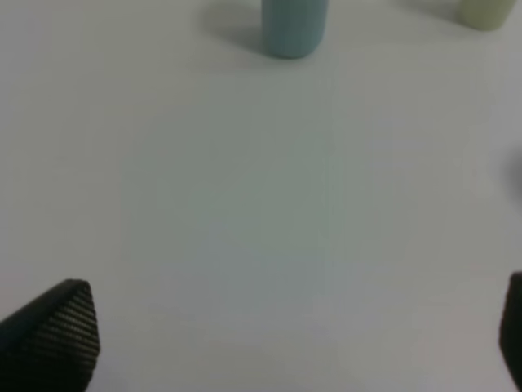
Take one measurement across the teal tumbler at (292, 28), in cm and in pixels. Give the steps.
Real size: about 5.7 cm
Edges: (263, 28), (324, 28)
Size in the image = 324 - 263 = 61 px
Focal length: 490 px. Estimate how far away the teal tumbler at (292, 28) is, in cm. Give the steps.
Depth = focal length * real size / size in the image = 490 * 5.7 / 61 = 45.8 cm
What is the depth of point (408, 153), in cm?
40.6
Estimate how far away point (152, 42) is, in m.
0.503
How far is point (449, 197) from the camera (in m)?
0.377
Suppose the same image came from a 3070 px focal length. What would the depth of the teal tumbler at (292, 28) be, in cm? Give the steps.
Depth = focal length * real size / size in the image = 3070 * 5.7 / 61 = 286.9 cm
